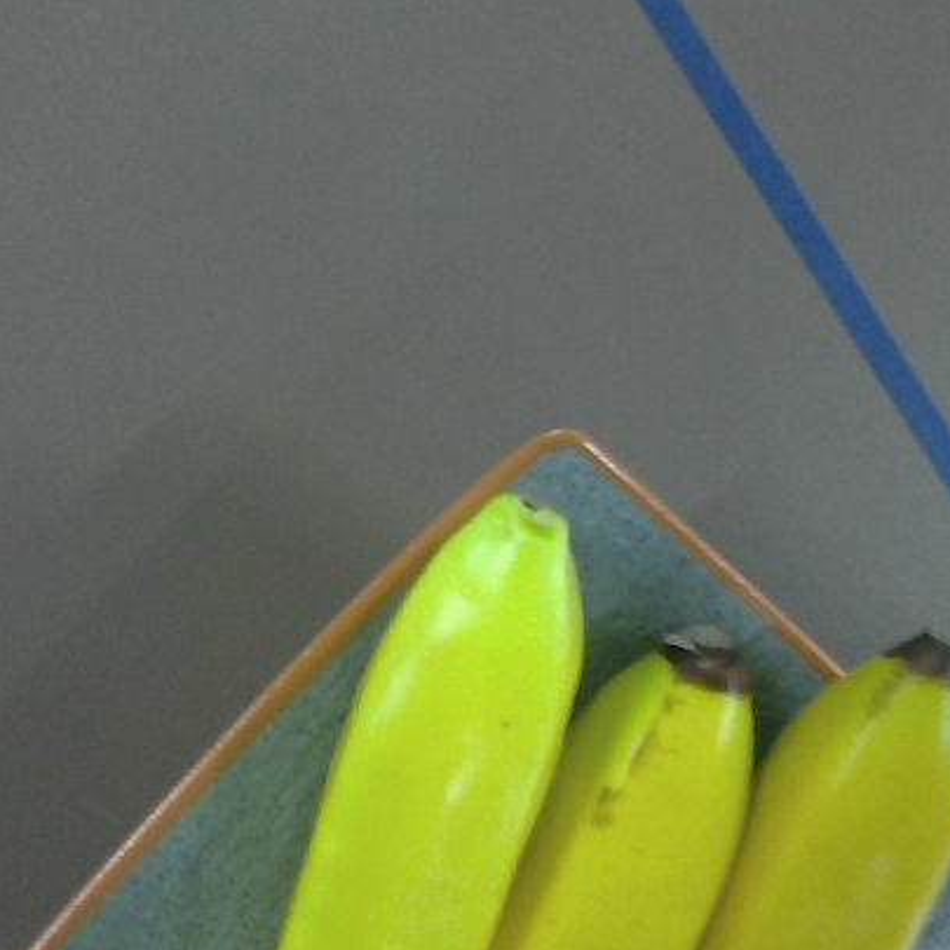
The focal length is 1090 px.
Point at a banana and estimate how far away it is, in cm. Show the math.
Pixel: (451, 740)
Edge pixels: (335, 753), (531, 824)
Apparent span = sqrt((531 - 335)**2 + (824 - 753)**2) = 208 px
Real span ~ 3.4 cm
Distance from the camera = focal length * real span / apparent span = 1090 * 3.4 / 208 = 17.8 cm
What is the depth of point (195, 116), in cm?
25.0
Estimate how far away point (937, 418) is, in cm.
28.6
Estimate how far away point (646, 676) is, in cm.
19.6
